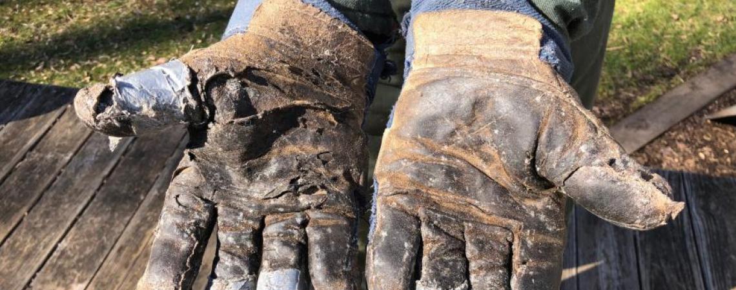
**Question:** What is the length of the glove cuff near 480,44 at its widest or tallest, whichever is longer, in meters?
**Answer:** 0.116

**Question:** Ignore everything else; how wide is the glove finger near 600,172, in meters?
**Answer:** 0.046

**Question:** From the camera, how far is the glove finger near 600,172, in meters?
**Answer:** 0.645

**Question:** What's the distance from my viewpoint to the silver duct tape patch near 154,88, in meters?
**Answer:** 0.718

**Question:** What would a ruler say the glove finger near 600,172 is, lengthwise, in meters?
**Answer:** 0.101

